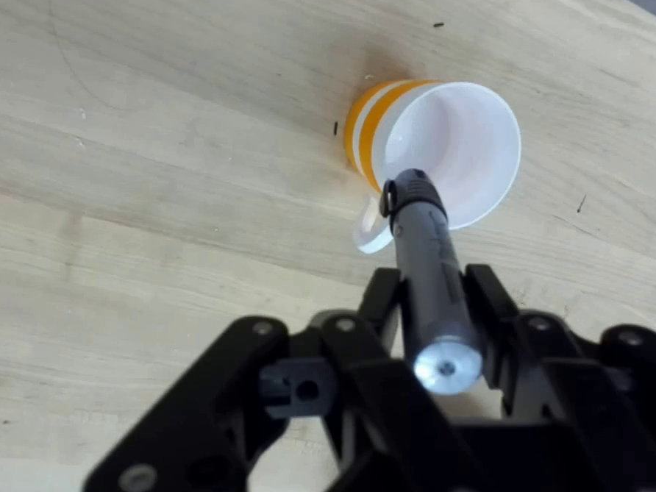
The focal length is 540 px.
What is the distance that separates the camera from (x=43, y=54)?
0.276m

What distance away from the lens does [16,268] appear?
12.13 inches

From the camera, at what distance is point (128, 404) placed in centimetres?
35.3

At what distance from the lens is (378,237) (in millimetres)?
283

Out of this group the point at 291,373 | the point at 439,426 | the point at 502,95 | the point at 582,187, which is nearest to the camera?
the point at 439,426

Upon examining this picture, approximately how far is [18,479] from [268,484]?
0.341 m

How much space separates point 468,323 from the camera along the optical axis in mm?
136

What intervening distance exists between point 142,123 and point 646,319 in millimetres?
414

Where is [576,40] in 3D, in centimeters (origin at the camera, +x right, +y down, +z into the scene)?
(16.0, -13.3, 34.6)

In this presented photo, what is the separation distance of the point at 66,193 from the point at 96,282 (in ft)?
0.182

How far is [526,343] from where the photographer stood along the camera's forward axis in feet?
0.384

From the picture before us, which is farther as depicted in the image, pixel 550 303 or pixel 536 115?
pixel 550 303

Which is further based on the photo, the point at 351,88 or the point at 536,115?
the point at 536,115

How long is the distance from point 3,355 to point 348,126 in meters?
0.246

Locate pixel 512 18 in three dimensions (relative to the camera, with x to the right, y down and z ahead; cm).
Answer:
(11.3, -14.0, 33.1)

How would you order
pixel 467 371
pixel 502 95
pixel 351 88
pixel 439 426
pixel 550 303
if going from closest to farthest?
pixel 439 426
pixel 467 371
pixel 351 88
pixel 502 95
pixel 550 303

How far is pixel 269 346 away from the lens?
4.51 inches

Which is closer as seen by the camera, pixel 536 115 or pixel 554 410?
pixel 554 410

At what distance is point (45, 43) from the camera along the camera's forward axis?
10.83 inches

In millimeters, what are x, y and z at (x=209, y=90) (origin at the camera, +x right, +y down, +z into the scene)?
(-66, -87, 302)

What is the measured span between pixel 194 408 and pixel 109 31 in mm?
248

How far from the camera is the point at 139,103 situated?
0.295 m

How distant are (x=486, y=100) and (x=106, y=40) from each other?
0.197 metres
